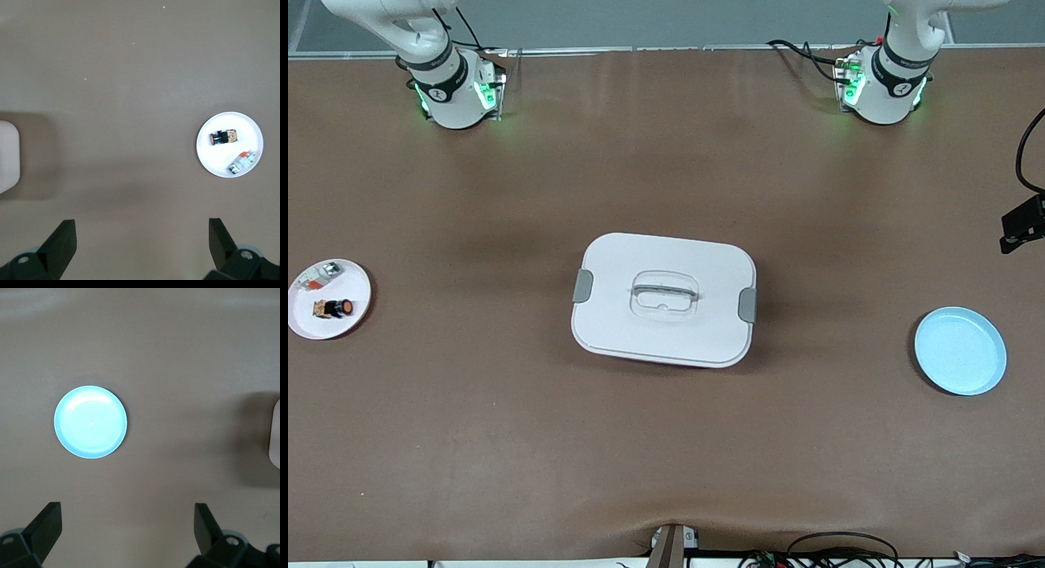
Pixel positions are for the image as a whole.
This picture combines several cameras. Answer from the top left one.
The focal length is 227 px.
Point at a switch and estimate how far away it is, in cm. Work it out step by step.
Location: (223, 137)
Opposite edges: (209, 138), (236, 135)
Apparent size = √((236 - 209)² + (138 - 135)²) = 27 px
Real size ≈ 7.3 cm
Distance from the camera = focal length × real size / apparent size = 227 × 7.3 / 27 = 61.4 cm
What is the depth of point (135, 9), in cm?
61.8
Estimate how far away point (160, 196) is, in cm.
66.0
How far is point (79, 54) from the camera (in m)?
0.63
